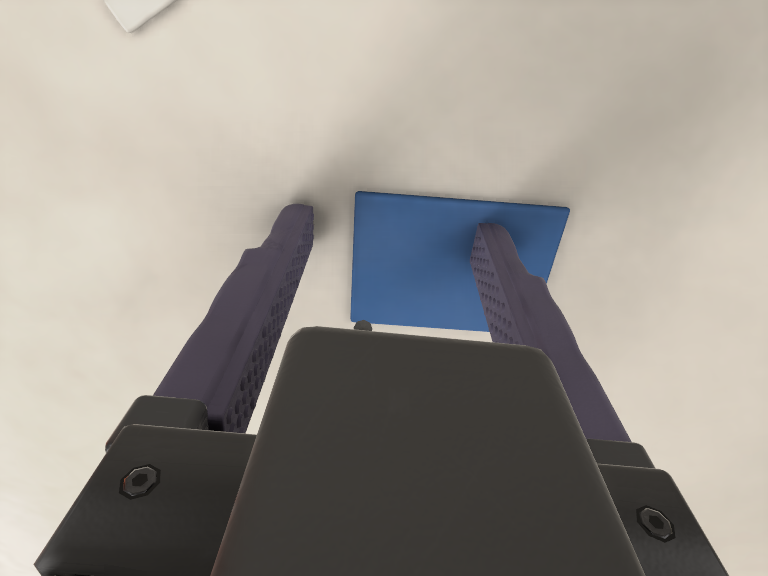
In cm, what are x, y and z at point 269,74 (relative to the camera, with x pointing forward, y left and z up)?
(14.1, 3.7, 6.9)

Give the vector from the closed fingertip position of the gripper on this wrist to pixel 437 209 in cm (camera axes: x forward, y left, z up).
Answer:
(-0.6, -1.6, 0.8)

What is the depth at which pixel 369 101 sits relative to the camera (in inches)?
5.68

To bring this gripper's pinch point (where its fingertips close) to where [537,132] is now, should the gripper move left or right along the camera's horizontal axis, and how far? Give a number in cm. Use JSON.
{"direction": "right", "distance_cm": 4.9}

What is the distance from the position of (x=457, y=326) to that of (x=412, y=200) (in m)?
0.062

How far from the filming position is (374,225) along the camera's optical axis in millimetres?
165

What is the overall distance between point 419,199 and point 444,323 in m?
0.058

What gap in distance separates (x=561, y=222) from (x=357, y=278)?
0.267 ft

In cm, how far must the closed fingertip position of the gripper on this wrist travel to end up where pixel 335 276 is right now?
3.2

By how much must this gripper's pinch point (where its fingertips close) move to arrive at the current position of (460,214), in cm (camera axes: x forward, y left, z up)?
(-0.5, -2.5, 0.7)

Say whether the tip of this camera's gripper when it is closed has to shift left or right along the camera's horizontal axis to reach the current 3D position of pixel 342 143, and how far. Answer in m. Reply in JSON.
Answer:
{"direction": "left", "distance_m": 0.018}

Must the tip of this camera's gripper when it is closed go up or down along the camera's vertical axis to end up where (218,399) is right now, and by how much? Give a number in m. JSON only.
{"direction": "down", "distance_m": 0.042}

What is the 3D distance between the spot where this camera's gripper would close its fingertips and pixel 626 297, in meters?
0.103

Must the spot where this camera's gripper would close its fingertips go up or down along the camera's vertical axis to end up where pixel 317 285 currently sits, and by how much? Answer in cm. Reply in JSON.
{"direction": "down", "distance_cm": 2.0}

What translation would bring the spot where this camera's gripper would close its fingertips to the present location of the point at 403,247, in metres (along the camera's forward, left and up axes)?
(0.003, -0.004, -0.005)

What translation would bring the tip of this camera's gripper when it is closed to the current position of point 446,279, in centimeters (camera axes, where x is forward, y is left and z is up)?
(1.0, -2.2, -1.7)

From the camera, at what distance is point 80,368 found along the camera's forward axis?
0.700 feet

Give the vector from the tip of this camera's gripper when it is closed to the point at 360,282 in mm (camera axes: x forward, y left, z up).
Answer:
(12, 13, -19)

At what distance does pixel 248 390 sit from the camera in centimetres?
9.4

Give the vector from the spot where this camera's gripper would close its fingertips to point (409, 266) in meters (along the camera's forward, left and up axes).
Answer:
(0.007, -0.006, -0.012)
